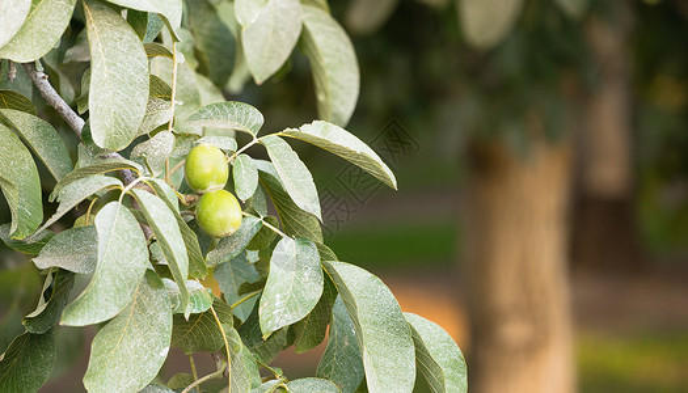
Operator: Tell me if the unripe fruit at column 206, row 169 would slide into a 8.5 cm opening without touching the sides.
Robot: yes
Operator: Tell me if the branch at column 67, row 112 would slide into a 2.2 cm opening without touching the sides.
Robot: yes
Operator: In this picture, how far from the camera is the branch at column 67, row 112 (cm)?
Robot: 115.3 cm, roughly.
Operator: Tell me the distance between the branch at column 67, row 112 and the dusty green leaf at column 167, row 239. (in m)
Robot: Approximately 0.247 m.
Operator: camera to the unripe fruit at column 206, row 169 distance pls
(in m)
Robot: 1.072 m or so.
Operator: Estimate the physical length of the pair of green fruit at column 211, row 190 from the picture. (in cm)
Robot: Around 8.2 cm long.
